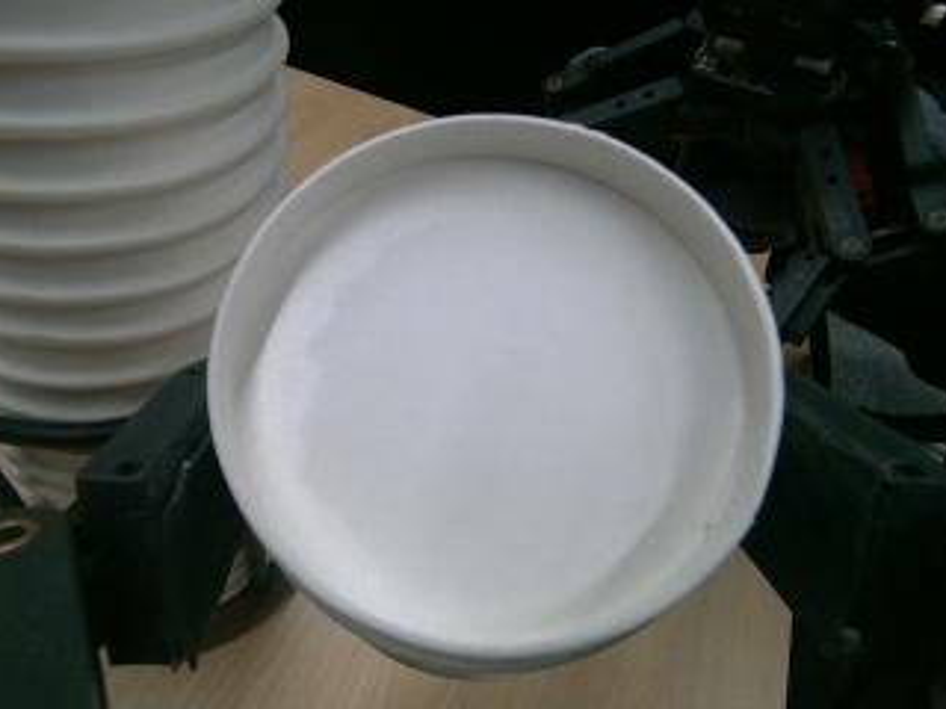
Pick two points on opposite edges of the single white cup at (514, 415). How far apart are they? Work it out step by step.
True size ≈ 6.5 cm
Edge pixels: (341, 155), (649, 617)
Apparent size = √((649 - 341)² + (617 - 155)²) = 555 px
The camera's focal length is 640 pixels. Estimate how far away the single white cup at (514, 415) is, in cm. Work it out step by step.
Distance from the camera = focal length · true size / apparent size = 640 · 6.5 / 555 = 7.5 cm
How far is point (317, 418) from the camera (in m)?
0.081
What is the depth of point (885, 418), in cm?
123.3
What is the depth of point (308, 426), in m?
0.081
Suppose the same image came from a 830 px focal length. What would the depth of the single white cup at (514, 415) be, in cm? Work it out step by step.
Distance from the camera = focal length · true size / apparent size = 830 · 6.5 / 555 = 9.7 cm
